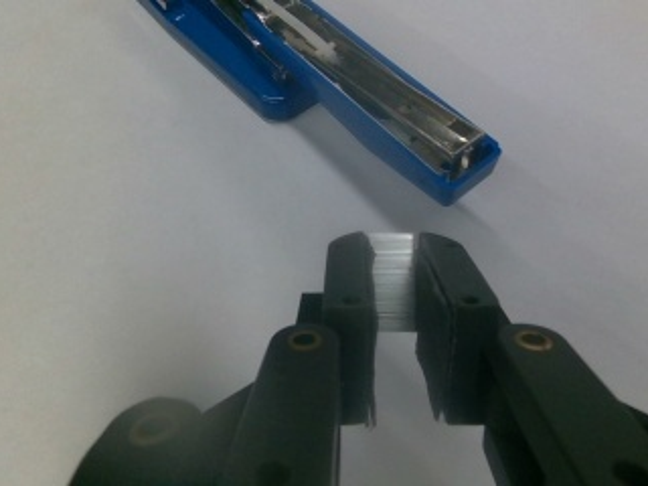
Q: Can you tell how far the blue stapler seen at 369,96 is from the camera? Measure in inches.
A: 5.8 inches.
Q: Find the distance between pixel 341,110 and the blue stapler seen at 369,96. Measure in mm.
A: 14 millimeters.
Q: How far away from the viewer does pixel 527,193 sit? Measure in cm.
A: 16.4 centimeters.
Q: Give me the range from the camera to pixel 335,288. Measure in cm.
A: 7.9 centimeters.
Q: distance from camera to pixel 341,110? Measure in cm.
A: 15.7 centimeters.
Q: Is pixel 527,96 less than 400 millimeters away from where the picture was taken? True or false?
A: True.
